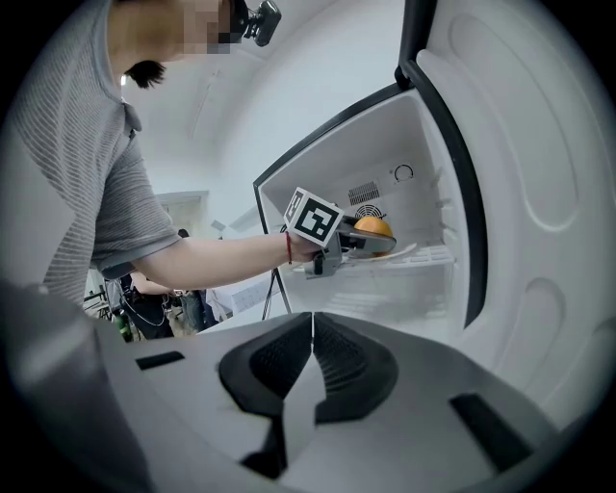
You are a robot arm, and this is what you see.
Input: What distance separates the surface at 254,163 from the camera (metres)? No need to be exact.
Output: 1.41 metres
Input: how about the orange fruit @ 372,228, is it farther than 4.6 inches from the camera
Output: yep
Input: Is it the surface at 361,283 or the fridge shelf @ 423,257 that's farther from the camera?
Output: the surface at 361,283
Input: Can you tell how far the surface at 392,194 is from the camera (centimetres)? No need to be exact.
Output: 34 centimetres
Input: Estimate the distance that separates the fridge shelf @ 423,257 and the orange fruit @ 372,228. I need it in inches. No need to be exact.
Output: 4 inches
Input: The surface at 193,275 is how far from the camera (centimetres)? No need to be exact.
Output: 19 centimetres
